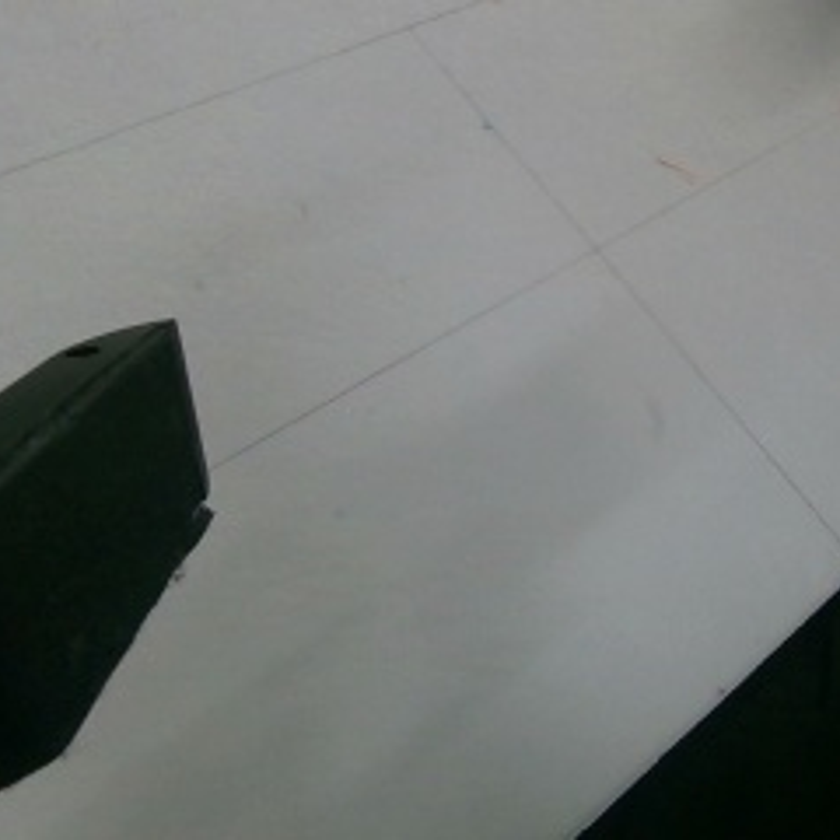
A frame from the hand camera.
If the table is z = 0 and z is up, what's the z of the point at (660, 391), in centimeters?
0.0 centimetres
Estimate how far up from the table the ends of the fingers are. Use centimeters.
7.5 centimetres
